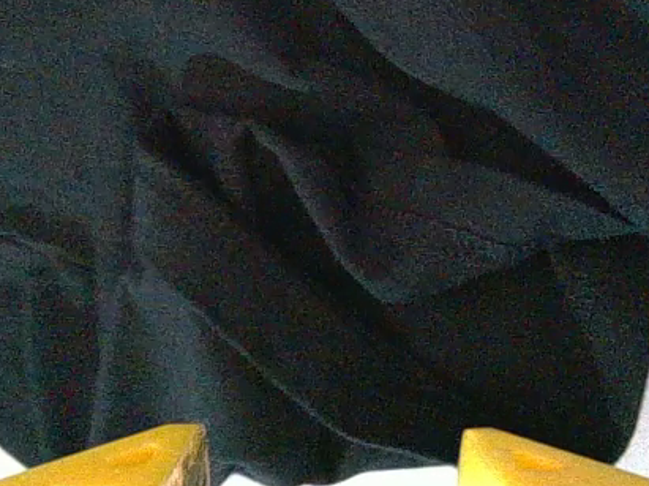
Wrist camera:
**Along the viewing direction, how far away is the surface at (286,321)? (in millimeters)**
144 millimeters

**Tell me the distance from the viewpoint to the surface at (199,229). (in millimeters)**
145 millimeters

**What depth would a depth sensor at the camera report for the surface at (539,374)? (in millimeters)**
139 millimeters

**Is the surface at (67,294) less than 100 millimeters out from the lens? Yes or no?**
No

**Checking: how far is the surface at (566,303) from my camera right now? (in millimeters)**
135 millimeters

